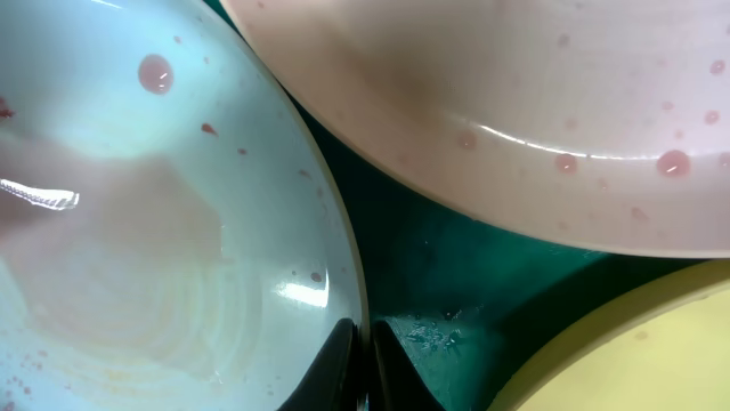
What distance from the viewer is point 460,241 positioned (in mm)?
99

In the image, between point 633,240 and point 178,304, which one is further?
point 178,304

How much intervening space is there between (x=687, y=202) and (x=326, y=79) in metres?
0.081

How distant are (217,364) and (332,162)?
73mm

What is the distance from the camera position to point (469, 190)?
80 mm

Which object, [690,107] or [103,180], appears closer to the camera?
[690,107]

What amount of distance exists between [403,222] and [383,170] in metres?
0.022

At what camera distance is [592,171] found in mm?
81

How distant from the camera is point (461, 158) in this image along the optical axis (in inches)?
3.24

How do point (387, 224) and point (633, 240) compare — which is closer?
point (633, 240)

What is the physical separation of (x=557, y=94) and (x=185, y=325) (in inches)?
4.72

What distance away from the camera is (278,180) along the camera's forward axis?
95 millimetres

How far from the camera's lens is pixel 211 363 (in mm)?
114

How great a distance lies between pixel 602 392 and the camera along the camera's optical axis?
0.100 m

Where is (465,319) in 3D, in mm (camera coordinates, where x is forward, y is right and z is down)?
(106, 30, 33)

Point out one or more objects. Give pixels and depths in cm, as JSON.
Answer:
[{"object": "white plate", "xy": [514, 93], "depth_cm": 8.1}]

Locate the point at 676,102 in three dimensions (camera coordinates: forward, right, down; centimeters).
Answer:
(8.0, 6.9, -2.2)

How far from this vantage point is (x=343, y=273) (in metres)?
0.097
